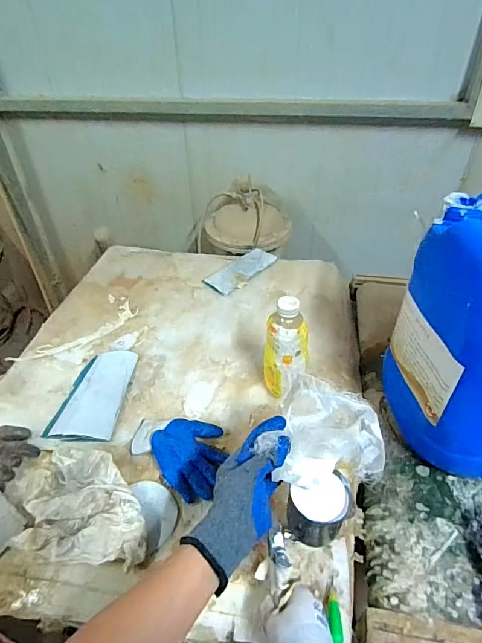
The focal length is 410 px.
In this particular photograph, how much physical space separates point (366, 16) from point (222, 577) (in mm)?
1520

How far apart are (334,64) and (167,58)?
0.569 metres

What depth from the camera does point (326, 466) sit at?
0.502 metres

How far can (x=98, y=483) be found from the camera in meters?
0.671

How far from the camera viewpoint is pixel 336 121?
4.744 feet

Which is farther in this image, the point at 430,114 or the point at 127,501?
the point at 430,114

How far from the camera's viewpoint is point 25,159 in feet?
5.780

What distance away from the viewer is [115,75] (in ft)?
4.723

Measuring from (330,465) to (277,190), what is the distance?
133.6cm

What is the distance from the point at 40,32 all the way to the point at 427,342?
167.6cm

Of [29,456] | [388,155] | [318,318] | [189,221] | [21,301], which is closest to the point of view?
[29,456]

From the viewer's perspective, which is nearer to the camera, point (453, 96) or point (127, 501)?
point (127, 501)

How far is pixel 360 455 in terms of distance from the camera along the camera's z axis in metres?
0.465

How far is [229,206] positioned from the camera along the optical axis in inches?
56.96

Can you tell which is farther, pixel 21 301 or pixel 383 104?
pixel 21 301

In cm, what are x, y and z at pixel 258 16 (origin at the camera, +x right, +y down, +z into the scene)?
(5.8, -99.2, 131.9)

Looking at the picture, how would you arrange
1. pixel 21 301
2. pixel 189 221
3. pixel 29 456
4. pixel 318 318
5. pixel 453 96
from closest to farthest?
1. pixel 29 456
2. pixel 318 318
3. pixel 453 96
4. pixel 189 221
5. pixel 21 301

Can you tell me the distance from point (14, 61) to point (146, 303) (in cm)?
117.8

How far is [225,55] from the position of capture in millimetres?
1395

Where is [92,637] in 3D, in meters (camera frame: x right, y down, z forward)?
(-0.126, 0.268, 0.344)

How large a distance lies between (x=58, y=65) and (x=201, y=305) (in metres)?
1.111

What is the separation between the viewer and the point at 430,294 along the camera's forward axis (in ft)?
2.065

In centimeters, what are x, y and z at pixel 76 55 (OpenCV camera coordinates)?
(-58.5, -94.3, 143.9)
